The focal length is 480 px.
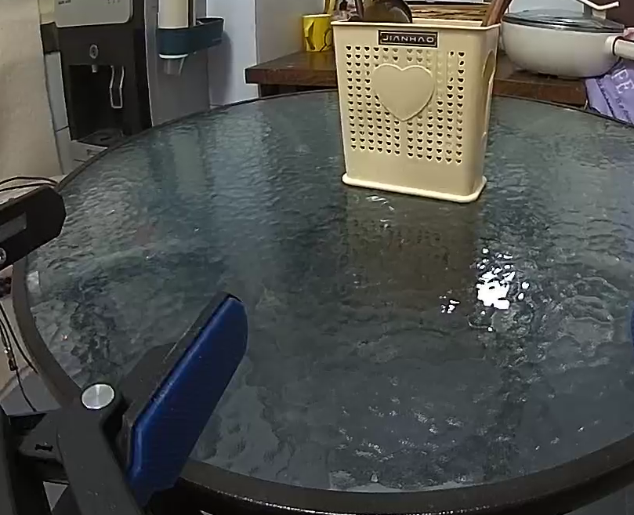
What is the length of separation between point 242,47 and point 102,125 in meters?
0.431

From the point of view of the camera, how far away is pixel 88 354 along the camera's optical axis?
0.280 metres

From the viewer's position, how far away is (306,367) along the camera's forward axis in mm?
266

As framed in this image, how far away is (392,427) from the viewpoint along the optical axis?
8.78 inches

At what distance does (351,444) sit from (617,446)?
12.3 centimetres

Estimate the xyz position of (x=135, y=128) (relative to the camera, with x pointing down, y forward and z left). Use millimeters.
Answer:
(-285, 1095, 456)

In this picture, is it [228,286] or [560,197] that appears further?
[560,197]

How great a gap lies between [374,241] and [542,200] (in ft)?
0.556

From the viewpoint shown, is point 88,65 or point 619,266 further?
point 88,65

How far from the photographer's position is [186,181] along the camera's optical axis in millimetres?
510

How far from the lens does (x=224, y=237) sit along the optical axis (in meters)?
0.401

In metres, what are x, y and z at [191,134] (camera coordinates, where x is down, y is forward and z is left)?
(-0.164, 0.654, 0.182)

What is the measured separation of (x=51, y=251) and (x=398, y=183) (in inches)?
13.04

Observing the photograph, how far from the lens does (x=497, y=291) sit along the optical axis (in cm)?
30.5

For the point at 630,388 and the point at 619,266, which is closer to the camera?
the point at 630,388

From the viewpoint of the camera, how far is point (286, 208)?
17.23 inches

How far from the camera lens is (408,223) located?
1.303 ft
